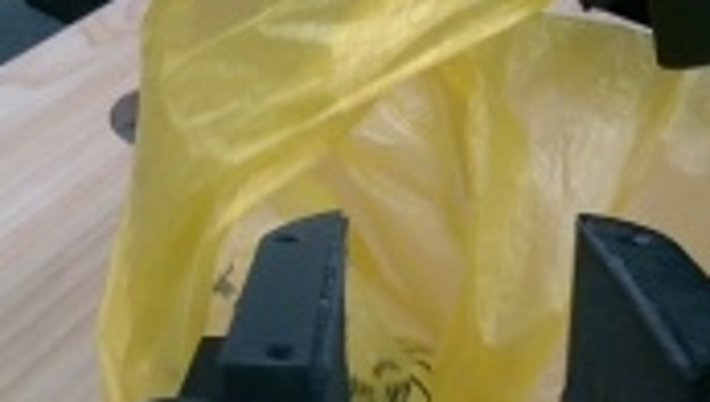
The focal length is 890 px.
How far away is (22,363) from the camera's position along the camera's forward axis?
30.8 centimetres

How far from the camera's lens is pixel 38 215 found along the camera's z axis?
0.361 m

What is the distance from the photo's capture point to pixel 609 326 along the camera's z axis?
8.9cm

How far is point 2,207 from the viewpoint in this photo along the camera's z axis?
36.3 centimetres

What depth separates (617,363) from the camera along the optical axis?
87mm

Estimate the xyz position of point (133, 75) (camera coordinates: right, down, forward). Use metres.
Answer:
(-0.108, -0.061, 0.440)

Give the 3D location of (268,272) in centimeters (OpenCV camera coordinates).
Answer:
(-0.9, 0.7, 8.9)

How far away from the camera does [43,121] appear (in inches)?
15.94

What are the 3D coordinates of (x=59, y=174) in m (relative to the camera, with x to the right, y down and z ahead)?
(-0.125, -0.011, 0.380)

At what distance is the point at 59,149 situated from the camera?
0.392 metres

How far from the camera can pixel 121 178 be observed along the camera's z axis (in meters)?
0.383

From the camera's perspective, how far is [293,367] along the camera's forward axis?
7.2 cm
